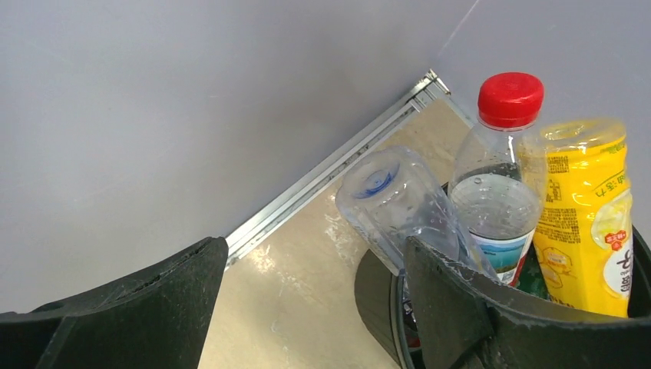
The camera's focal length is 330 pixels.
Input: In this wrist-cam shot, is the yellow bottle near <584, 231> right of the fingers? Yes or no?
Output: Yes
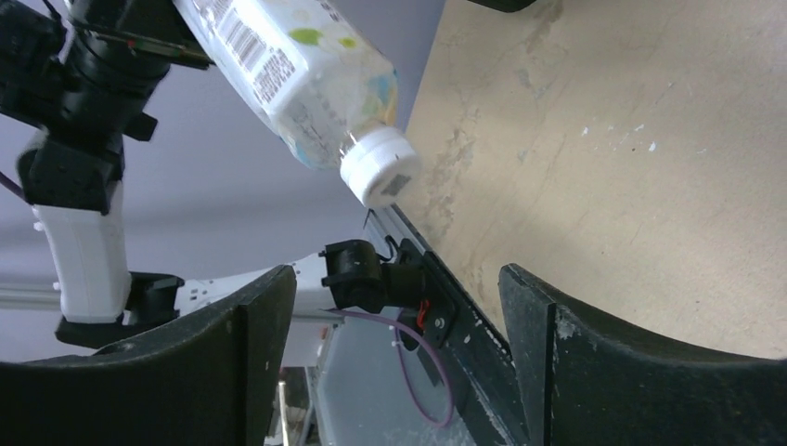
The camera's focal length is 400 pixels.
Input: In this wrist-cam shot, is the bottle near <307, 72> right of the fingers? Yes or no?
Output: No
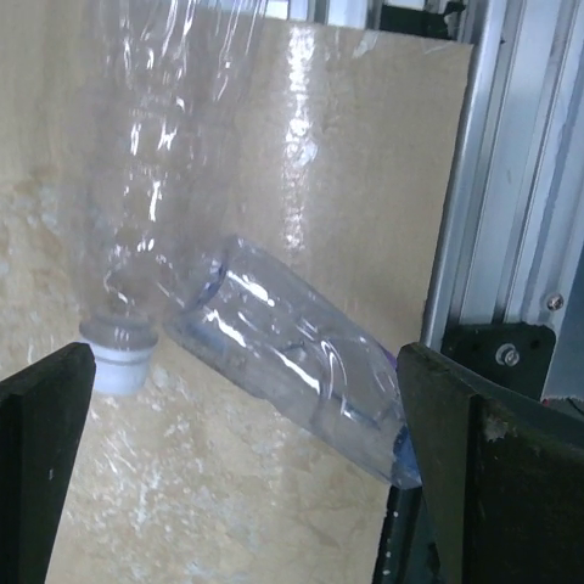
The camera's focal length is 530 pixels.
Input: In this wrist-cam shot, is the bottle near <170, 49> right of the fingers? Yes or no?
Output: No
